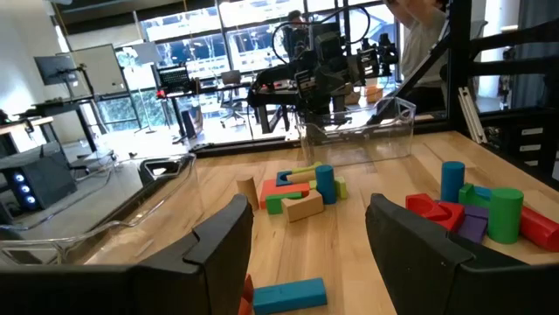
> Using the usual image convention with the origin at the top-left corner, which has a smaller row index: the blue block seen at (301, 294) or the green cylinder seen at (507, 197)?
the green cylinder
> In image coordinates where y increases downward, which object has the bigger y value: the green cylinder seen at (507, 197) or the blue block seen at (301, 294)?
the blue block
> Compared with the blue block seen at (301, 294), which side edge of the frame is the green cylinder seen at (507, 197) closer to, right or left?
right
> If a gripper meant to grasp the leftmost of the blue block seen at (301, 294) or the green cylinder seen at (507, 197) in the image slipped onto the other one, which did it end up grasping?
the green cylinder
